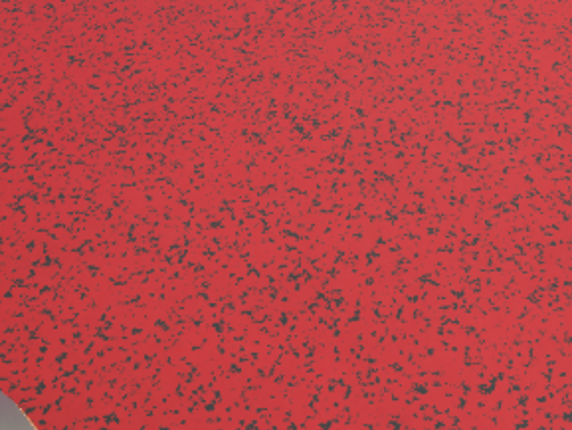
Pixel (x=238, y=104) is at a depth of 8.5 inches.
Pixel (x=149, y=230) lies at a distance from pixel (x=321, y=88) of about 2.6 inches.
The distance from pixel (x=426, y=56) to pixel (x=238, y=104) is 2.3 inches.
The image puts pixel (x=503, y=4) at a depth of 9.3 inches.
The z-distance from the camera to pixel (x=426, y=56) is 8.8 inches.
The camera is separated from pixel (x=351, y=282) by 6.8 inches.
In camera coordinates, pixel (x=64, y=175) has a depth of 8.1 inches.
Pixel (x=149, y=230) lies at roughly 7.5 inches from the camera.
